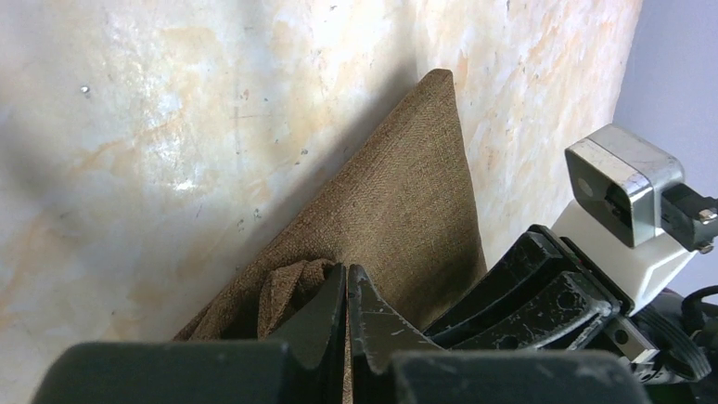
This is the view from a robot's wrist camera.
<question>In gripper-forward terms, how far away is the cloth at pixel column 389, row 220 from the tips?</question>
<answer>3.3cm.</answer>
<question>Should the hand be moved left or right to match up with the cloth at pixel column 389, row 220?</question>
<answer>Right.</answer>
